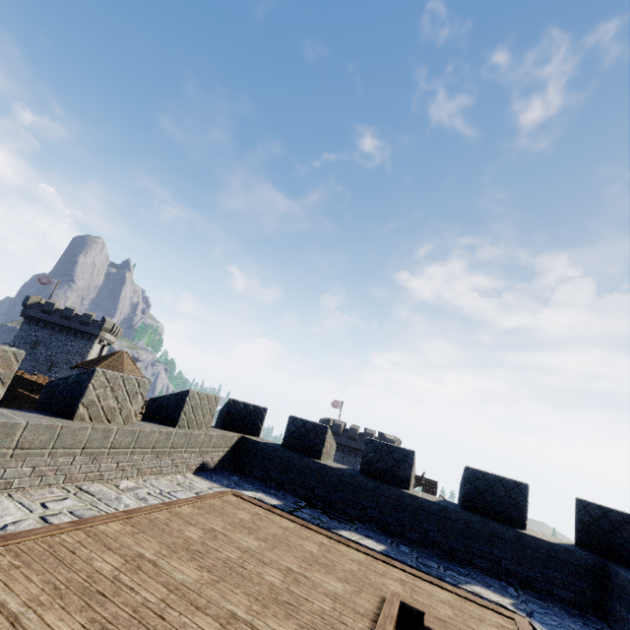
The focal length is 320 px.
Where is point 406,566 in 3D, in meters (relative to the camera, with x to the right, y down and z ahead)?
(1.71, 4.73, 5.93)

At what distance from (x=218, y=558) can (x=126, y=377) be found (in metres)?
3.88

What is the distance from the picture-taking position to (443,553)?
721 cm

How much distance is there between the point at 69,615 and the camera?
287cm

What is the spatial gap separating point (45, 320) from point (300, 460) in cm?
5514

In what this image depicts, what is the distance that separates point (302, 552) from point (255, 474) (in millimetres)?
4302

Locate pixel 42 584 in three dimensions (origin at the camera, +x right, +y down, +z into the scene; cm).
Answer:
(-272, 269, 315)

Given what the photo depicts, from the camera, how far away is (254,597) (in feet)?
12.7

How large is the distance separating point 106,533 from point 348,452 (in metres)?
47.6

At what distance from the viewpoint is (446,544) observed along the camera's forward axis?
23.8 feet

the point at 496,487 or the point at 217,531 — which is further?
the point at 496,487

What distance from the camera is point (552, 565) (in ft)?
21.4

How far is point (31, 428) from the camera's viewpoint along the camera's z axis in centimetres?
486

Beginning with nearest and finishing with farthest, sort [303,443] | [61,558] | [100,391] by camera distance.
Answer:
[61,558]
[100,391]
[303,443]

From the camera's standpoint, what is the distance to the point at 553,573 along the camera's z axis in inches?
255

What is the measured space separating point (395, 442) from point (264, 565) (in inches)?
1875

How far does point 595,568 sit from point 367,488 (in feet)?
15.3

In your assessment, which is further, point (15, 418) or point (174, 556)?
point (15, 418)

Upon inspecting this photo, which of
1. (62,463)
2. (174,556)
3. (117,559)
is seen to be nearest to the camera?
(117,559)

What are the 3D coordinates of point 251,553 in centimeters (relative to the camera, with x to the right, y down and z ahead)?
(-99, 371, 490)

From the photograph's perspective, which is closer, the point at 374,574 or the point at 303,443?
the point at 374,574

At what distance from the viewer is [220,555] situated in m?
4.59

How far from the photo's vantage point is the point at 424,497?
7781mm
